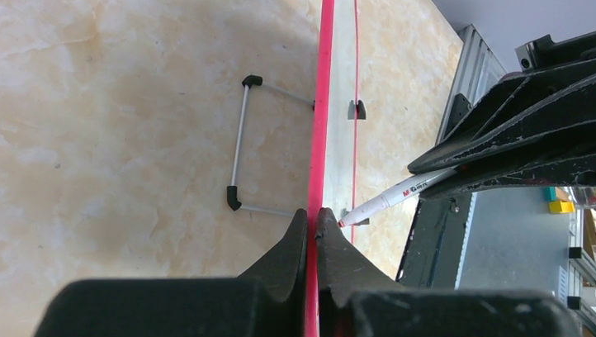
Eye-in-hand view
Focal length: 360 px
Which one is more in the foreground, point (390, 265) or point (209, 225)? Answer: point (209, 225)
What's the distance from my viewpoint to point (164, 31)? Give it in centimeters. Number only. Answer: 37.5
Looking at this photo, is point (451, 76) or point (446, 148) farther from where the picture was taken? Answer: point (451, 76)
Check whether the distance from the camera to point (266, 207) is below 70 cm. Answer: Yes
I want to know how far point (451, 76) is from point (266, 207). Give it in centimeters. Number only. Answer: 50.0
